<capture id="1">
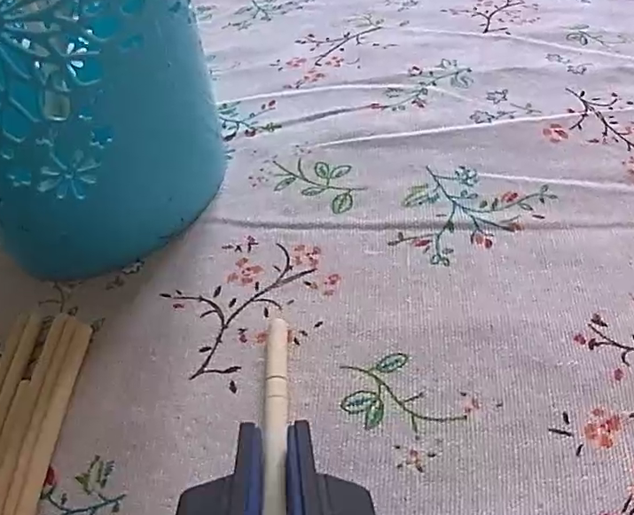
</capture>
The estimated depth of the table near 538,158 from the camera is 18.2 cm.
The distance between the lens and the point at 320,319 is 15.3 cm.
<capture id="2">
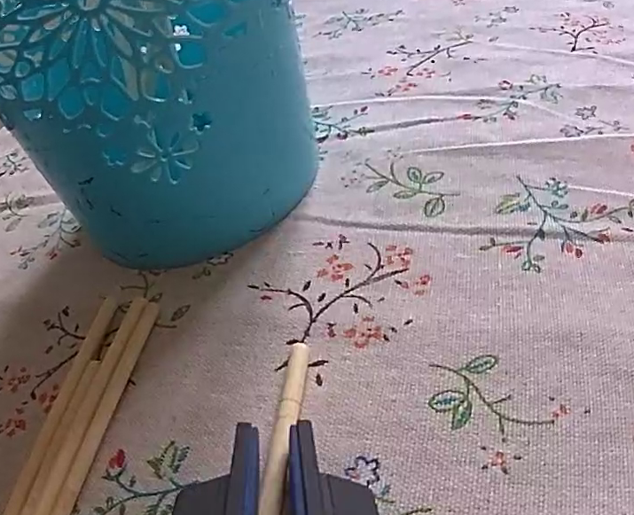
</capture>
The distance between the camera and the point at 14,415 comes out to 15.5 cm.
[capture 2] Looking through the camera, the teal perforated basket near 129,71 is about 13.6 cm away.
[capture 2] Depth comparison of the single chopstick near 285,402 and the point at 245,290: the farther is the point at 245,290.
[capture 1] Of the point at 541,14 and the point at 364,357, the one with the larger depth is the point at 541,14.
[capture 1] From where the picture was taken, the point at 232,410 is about 13.7 cm away.
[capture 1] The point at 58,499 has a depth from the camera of 12.5 cm.
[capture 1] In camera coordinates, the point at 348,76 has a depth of 24.1 cm.
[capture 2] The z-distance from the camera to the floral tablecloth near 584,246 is 15.2 cm.
